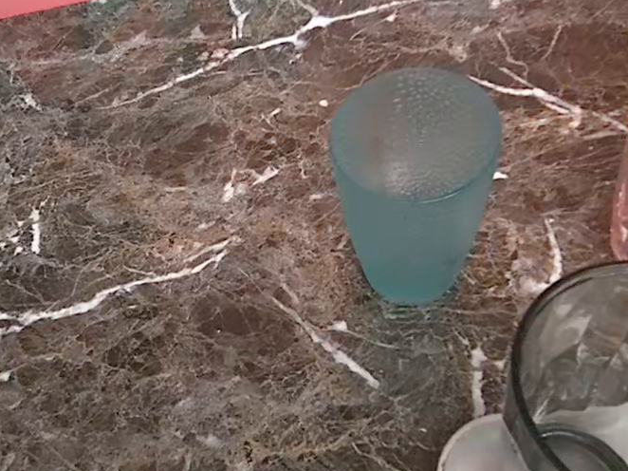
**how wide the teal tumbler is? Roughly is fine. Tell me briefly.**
Best guess: 69 millimetres.

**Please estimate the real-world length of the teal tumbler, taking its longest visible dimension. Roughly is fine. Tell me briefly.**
Roughly 123 millimetres at its longest.

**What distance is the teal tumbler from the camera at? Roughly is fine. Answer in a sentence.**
It's roughly 305 millimetres from the lens.

